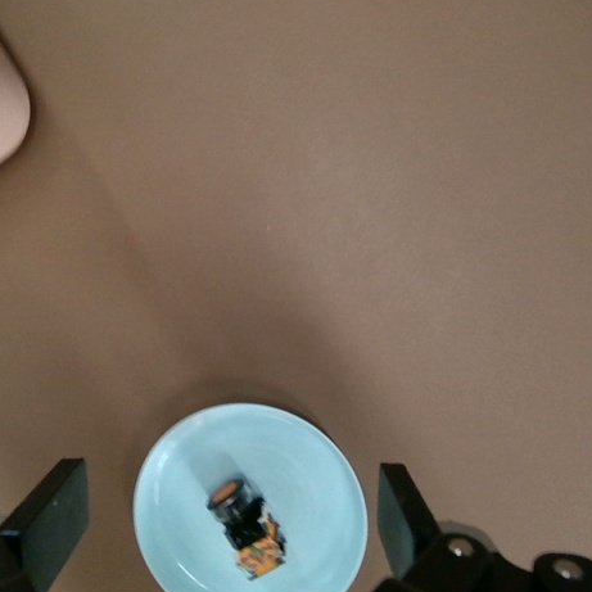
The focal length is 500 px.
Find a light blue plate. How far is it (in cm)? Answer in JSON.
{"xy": [288, 459], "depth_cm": 39.6}
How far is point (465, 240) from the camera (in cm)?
37.6
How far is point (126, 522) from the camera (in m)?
0.42
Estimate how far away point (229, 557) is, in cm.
40.7
